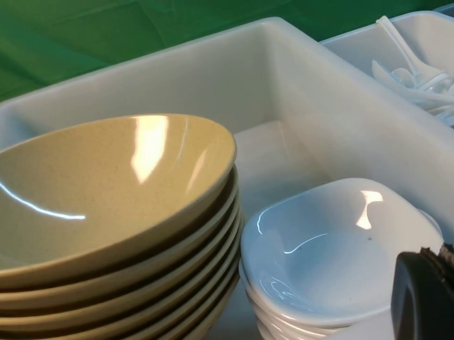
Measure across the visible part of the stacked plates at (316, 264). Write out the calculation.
Actual span ≈ 13.6 cm
Endpoints: (245, 290), (436, 222)
Apparent span = √((436 − 245)² + (290 − 222)²) = 203 px
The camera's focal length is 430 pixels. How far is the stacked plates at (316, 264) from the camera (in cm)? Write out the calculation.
Depth = focal length × actual span / apparent span = 430 × 13.6 / 203 = 28.8 cm
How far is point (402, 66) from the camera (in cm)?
66.5
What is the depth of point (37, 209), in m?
0.361
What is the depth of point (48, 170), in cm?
37.9
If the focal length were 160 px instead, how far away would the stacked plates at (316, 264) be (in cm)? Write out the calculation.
Depth = focal length × actual span / apparent span = 160 × 13.6 / 203 = 10.7 cm
